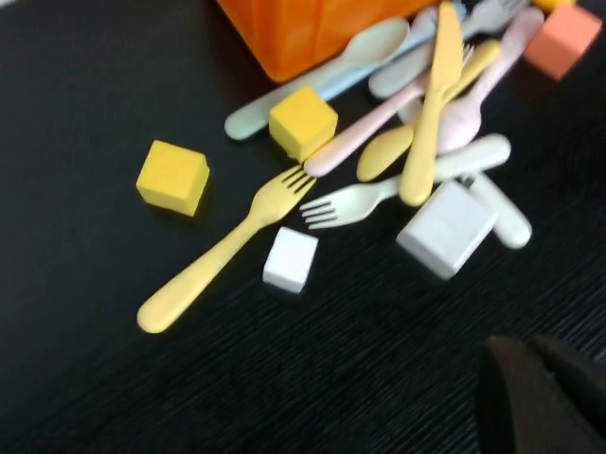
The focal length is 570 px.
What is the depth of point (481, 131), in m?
0.450
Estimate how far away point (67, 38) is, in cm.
44.9
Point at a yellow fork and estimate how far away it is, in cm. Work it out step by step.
Location: (222, 251)
Endpoints: (140, 328), (303, 172)
Apparent size = √((303 − 140)² + (328 − 172)²) = 226 px
Real size ≈ 15.9 cm
Distance from the camera = focal length × real size / apparent size = 570 × 15.9 / 226 = 40.1 cm
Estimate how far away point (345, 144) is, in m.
0.427
